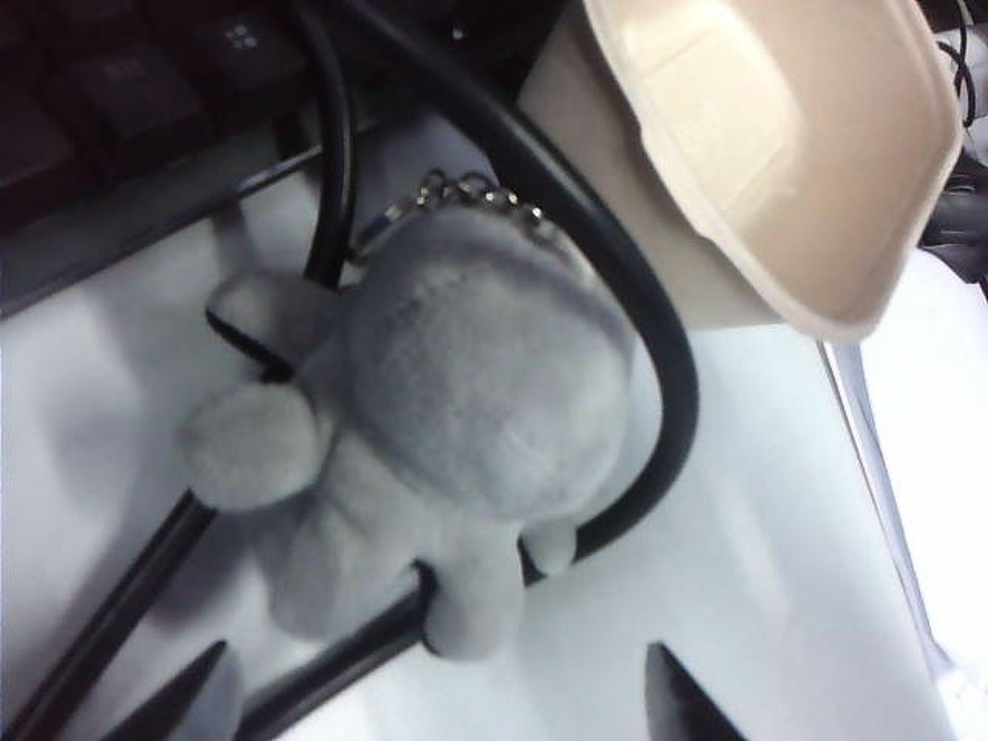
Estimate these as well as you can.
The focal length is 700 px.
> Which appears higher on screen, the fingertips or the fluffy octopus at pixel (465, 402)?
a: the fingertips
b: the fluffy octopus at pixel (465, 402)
b
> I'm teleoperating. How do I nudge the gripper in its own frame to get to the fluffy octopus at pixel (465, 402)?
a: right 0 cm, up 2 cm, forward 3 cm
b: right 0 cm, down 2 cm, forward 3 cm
a
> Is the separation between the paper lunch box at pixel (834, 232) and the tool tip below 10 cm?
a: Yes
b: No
b
